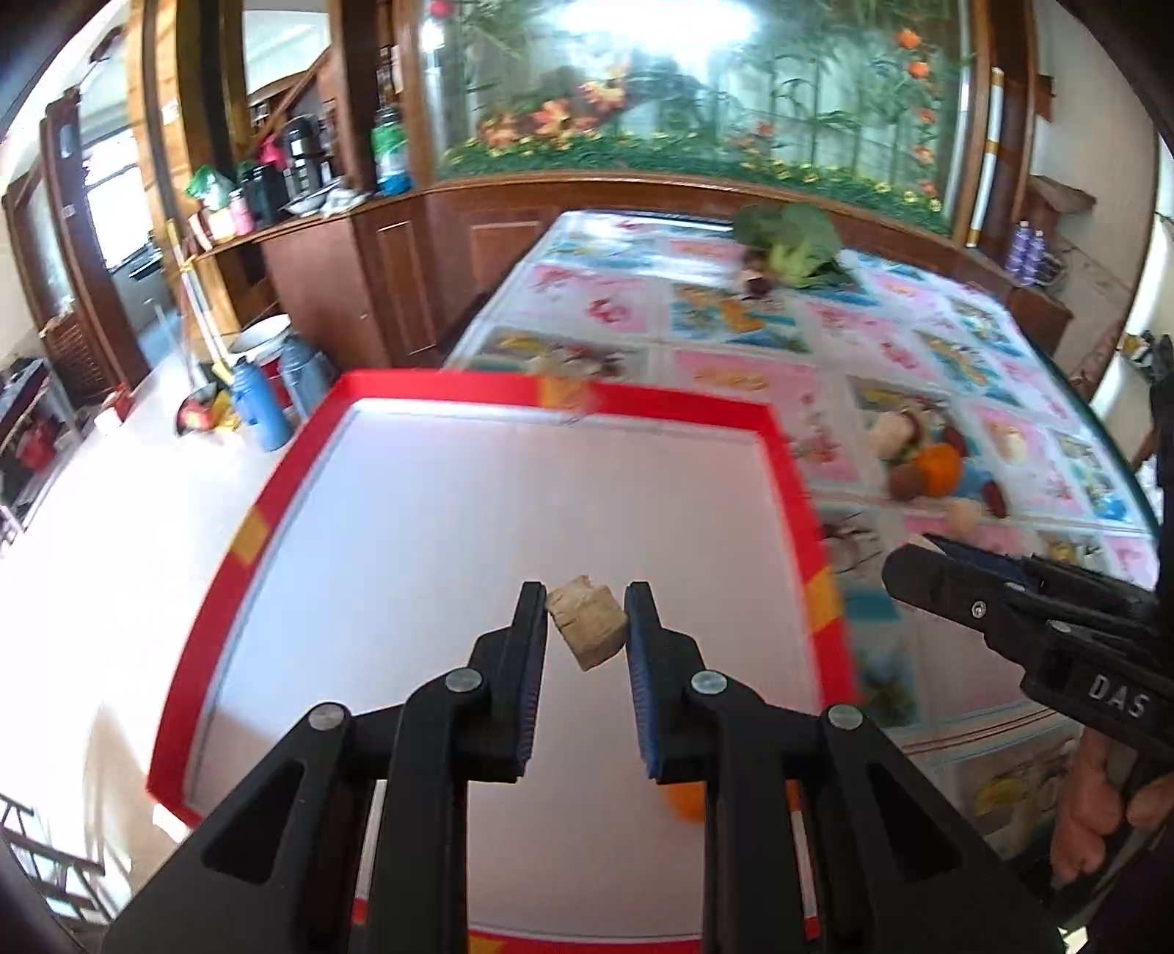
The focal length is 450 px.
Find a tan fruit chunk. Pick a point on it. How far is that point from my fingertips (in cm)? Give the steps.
Where the fingertips would meet: pixel (581, 601), depth ≈ 13.1 cm
Tan fruit chunk: pixel (588, 621), depth ≈ 10.4 cm
Forward = object depth - fingertip depth = 10.4 - 13.1 = -2.7 cm
Right of the fingertips ≈ 0.2 cm
Down from the fingertips ≈ -0.2 cm
Distance = √(forward² + right² + down²) = √((-2.7)² + 0.2² + (-0.2)²) = 2.7 cm
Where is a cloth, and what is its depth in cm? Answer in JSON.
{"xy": [734, 323], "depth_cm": 35.0}
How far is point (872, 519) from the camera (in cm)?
20.9
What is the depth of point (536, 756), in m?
0.13
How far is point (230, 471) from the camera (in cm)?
125.6
